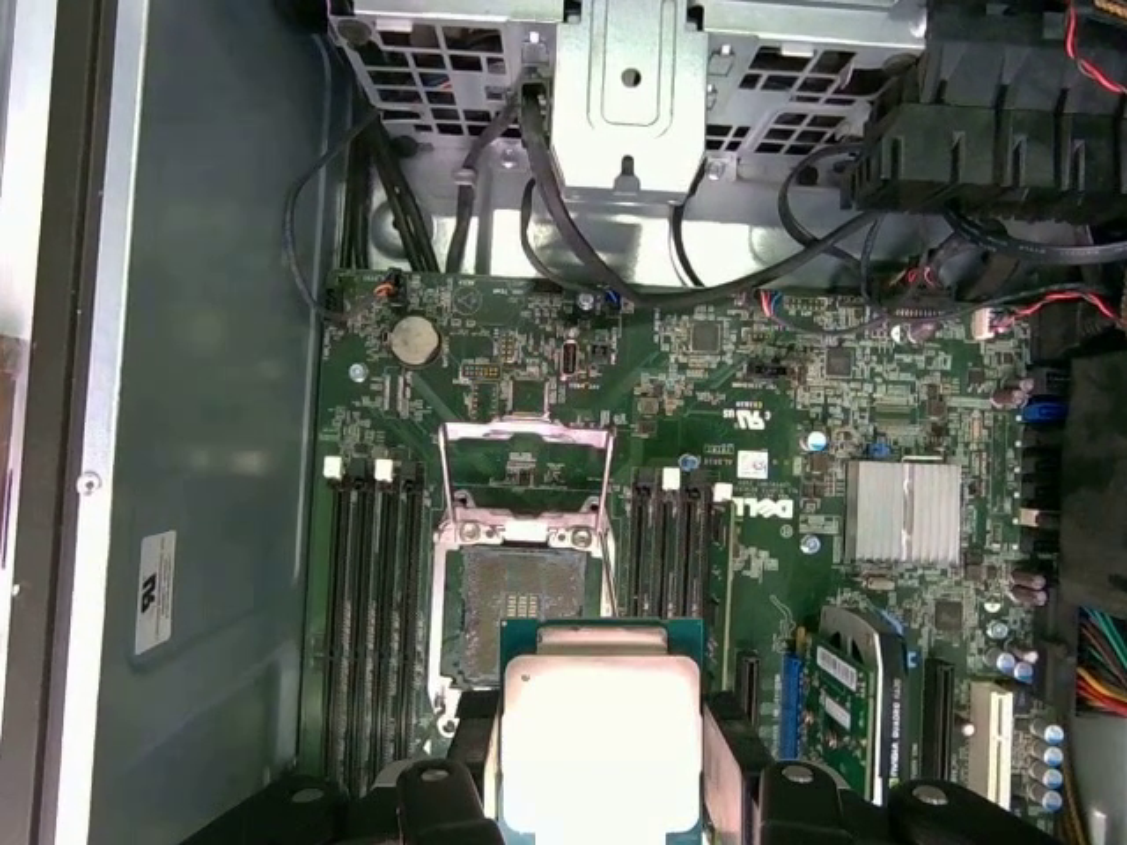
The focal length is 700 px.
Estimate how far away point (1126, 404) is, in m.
0.25
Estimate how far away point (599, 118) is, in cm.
21.8
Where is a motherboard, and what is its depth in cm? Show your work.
Location: (793, 484)
Edge pixels: (312, 528), (1021, 566)
Size in pixels = √((1021 - 312)² + (566 - 528)²) = 710 px
Physical size ≈ 30.2 cm
Depth = focal length · physical size / size in pixels = 700 · 30.2 / 710 = 29.8 cm
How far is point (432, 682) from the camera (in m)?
0.29
